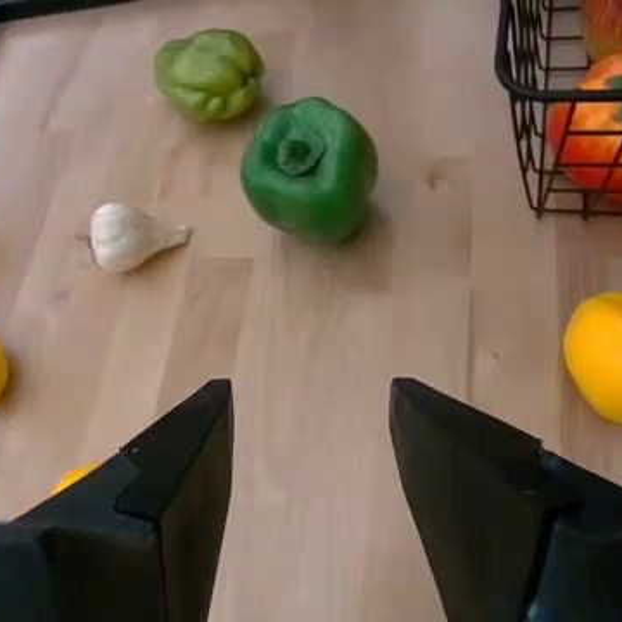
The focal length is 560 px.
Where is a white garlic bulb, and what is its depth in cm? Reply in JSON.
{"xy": [133, 235], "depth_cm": 38.3}
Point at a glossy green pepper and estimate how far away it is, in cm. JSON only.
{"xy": [310, 161], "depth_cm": 31.3}
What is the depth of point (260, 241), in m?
0.391
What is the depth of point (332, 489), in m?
0.310
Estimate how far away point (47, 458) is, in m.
0.370
